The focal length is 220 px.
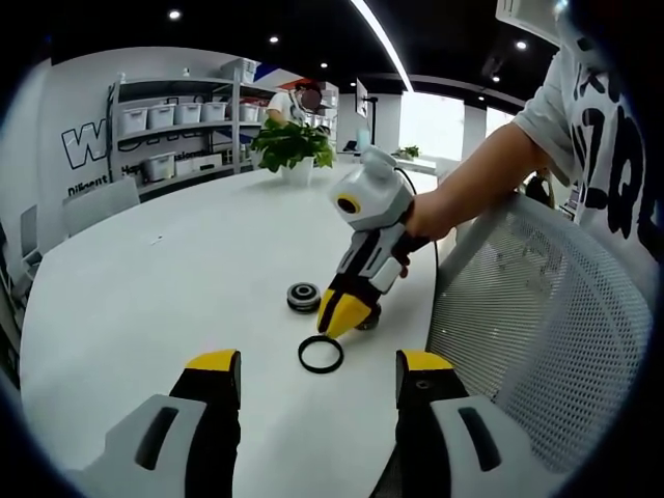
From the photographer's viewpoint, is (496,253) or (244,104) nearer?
(496,253)

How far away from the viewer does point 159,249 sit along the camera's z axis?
1.298ft

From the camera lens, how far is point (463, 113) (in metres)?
3.700

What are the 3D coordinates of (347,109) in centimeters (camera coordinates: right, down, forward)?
(47.8, -364.1, 471.4)

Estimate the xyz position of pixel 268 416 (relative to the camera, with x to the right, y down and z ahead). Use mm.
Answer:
(-51, 139, 145)

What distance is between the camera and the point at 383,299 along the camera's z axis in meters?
0.293

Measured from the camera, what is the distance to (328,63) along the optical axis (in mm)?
3422

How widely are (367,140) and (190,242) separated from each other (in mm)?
2085

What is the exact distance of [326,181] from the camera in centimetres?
102.1

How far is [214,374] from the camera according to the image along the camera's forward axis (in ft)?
0.246

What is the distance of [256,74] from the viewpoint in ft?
8.649

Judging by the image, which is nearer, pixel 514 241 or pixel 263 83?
pixel 514 241

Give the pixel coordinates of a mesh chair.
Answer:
(519,342)

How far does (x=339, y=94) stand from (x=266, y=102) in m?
2.755

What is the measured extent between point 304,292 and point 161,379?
0.206m

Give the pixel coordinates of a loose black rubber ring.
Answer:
[302, 355]

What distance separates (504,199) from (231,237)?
52.7 centimetres

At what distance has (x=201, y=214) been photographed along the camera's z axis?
596mm

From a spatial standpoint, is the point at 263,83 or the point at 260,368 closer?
the point at 260,368
